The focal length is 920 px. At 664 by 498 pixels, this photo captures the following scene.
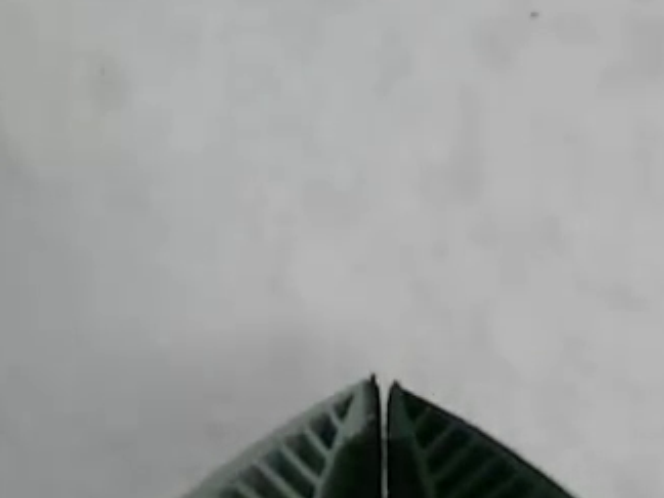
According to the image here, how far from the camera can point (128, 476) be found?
0.164 m

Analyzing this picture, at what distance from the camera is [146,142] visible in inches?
6.85

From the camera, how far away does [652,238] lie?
14.3 centimetres

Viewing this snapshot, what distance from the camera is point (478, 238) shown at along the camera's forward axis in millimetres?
152

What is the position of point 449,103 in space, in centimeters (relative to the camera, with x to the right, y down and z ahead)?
(2.0, -2.5, 15.7)

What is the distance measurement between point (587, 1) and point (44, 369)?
0.377 ft

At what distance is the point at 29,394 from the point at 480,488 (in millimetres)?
95

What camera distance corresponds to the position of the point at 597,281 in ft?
0.473

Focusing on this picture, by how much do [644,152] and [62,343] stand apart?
107 millimetres

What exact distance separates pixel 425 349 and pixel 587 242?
0.104 feet

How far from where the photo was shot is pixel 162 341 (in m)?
0.166

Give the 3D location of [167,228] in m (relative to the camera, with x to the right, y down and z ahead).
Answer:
(-0.029, -0.004, 0.170)

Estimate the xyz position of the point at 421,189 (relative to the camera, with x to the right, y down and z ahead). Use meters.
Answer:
(0.015, -0.010, 0.156)

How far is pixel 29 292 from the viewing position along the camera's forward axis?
0.176m

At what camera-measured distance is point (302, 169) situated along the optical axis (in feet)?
0.536

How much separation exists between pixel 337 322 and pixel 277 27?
5.5 cm

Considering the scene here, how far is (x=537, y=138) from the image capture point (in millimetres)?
151
